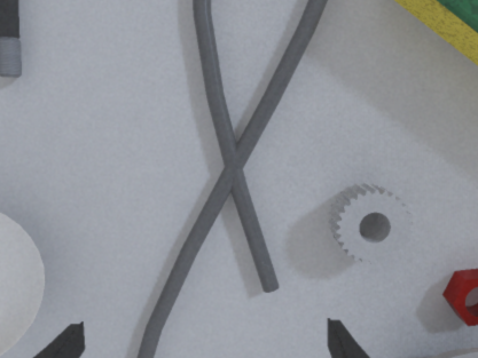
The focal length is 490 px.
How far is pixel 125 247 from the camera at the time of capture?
19.6 centimetres

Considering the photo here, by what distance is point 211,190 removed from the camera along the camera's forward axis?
193 millimetres

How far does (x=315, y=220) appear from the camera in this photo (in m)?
0.195

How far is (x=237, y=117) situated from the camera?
0.188m

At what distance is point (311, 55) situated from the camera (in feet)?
0.606

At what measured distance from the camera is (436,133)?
191 mm

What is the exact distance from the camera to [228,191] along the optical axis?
0.187 m

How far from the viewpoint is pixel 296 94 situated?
18.7 centimetres
